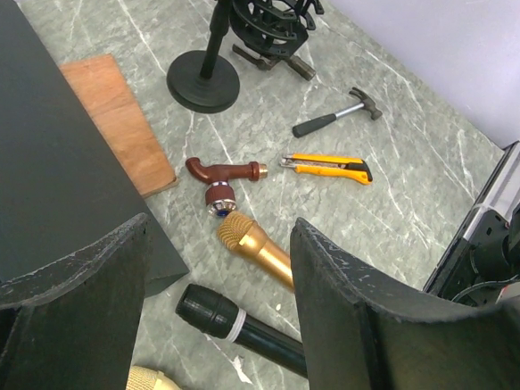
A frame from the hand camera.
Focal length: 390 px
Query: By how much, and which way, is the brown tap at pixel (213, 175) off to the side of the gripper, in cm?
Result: Left 2.7 cm.
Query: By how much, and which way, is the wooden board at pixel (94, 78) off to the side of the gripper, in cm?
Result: Left 19.3 cm.
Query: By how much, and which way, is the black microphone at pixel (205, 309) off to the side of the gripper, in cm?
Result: Left 2.8 cm.
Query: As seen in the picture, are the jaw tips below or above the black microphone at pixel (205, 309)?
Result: Above.
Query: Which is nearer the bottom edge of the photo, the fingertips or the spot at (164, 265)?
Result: The spot at (164, 265).
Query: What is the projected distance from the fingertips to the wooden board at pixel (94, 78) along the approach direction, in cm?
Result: 35.6 cm.
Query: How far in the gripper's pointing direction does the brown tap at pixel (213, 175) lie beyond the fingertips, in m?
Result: 0.238 m.
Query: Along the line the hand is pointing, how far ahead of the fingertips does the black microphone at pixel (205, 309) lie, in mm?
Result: 68 mm.
